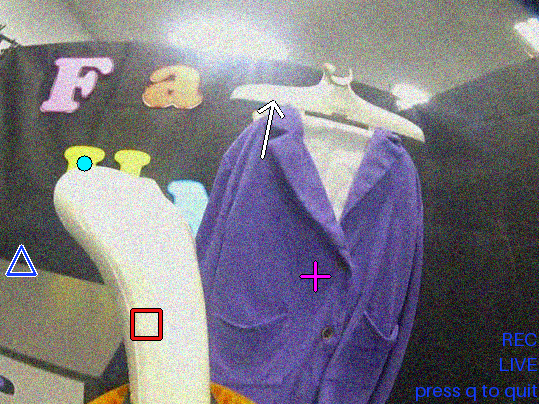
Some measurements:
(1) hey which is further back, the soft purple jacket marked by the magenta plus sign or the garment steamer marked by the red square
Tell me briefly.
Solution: Farther: the soft purple jacket
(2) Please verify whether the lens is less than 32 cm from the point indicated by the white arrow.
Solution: no
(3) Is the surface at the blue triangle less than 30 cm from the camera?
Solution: no
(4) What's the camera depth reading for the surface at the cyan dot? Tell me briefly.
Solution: Estimated at 94.7 cm.
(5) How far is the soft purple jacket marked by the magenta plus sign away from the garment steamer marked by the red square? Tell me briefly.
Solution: ~39.4 cm
